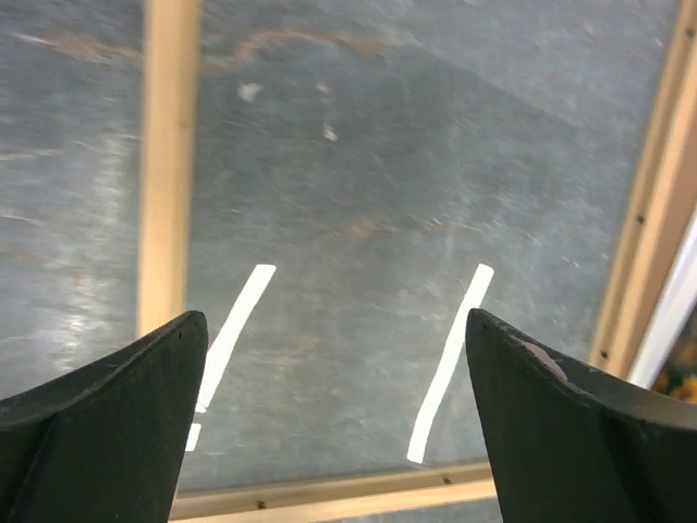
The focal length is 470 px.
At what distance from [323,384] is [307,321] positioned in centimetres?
4.4

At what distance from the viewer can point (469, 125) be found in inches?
11.07

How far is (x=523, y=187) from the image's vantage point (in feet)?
0.999

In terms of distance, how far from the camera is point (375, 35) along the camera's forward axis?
0.250m

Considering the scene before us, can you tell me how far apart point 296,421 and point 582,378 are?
23.1 centimetres

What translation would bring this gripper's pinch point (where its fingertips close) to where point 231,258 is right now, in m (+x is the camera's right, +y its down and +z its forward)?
(-0.059, -0.021, 0.106)

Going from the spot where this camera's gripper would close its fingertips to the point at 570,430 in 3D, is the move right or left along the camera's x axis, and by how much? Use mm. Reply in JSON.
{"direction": "right", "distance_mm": 43}

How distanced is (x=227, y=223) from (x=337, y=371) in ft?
0.375

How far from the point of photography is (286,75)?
241mm

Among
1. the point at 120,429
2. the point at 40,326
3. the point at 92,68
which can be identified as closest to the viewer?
the point at 120,429

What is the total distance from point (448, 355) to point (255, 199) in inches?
6.53

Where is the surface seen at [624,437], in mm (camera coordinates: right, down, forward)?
(39, 25, 66)

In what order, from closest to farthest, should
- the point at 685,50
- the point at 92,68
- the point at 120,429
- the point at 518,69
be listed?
1. the point at 120,429
2. the point at 92,68
3. the point at 518,69
4. the point at 685,50

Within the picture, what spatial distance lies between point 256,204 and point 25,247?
11.3cm

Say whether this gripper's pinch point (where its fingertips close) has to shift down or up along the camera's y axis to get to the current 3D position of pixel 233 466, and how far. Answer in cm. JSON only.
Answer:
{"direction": "down", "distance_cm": 10.7}

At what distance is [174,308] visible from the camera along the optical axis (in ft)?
0.816

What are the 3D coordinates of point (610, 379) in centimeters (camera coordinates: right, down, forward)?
(5.1, 2.3, 9.1)

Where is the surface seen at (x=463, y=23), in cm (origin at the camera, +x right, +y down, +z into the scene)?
(6.4, -13.3, 26.4)

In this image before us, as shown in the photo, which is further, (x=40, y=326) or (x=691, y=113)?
(x=691, y=113)

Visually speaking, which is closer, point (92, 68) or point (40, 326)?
point (92, 68)

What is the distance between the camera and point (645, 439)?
6.2 cm

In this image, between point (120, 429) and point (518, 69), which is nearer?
point (120, 429)

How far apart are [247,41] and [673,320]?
378 millimetres

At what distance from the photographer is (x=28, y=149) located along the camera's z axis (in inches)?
8.36

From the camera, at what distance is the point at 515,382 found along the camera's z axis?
4.20 inches

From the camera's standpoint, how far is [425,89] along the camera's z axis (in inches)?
10.51

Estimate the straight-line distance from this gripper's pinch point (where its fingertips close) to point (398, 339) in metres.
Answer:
0.161
